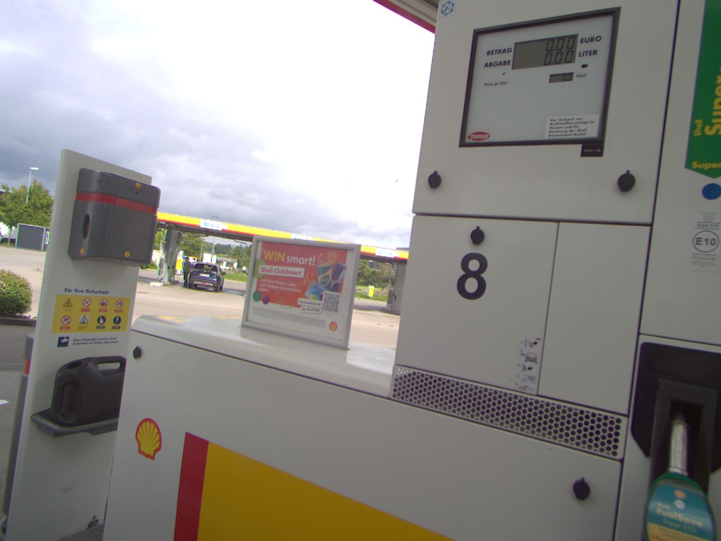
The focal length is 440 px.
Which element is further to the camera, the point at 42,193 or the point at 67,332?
the point at 42,193

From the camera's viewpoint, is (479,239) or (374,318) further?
(479,239)

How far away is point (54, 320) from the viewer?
9868 millimetres

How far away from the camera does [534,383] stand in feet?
32.4

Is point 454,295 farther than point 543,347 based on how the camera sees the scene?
Yes

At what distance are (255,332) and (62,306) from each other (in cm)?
532

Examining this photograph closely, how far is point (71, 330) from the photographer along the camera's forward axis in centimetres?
801

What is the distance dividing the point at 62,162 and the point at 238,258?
45.7 inches

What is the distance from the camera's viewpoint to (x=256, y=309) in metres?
18.5

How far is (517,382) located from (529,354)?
1575 mm

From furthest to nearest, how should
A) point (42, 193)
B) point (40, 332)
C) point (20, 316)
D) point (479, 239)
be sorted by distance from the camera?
1. point (42, 193)
2. point (479, 239)
3. point (20, 316)
4. point (40, 332)

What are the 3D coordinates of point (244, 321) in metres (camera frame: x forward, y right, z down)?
(14.62, -3.82, 1.63)

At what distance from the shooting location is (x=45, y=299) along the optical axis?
13041mm

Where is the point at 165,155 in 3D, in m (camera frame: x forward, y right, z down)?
(2.03, -0.89, -0.50)

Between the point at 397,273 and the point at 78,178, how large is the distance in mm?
28428

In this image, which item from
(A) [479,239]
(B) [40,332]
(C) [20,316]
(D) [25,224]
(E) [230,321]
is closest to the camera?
(B) [40,332]

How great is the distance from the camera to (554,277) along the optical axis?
2456 cm

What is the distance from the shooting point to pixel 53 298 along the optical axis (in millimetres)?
13431

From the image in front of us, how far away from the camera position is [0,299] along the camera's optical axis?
7.87 metres

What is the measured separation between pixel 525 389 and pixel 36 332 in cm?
898

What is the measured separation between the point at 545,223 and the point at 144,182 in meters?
29.7

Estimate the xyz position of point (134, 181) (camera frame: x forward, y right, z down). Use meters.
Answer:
(2.19, -1.11, -0.42)

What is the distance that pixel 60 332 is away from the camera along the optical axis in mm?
7687
